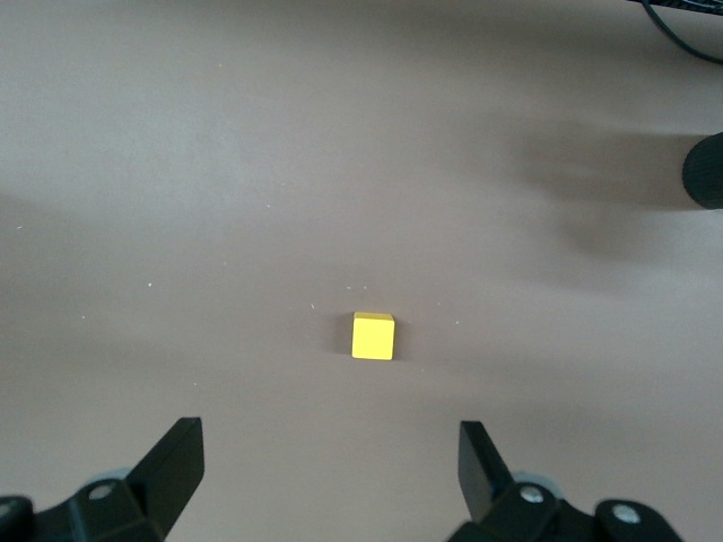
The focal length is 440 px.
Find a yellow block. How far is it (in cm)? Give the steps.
Pixel: (373, 341)
Edge pixels: (371, 358), (374, 313)
Span in pixels = sqrt((374 - 371)^2 + (358 - 313)^2) = 45 px
Physical span: about 5.5 cm
Distance from the camera = focal length * physical span / span in pixels = 440 * 5.5 / 45 = 53.8 cm
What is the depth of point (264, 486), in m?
0.606
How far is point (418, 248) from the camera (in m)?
0.579
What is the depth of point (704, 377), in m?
0.587
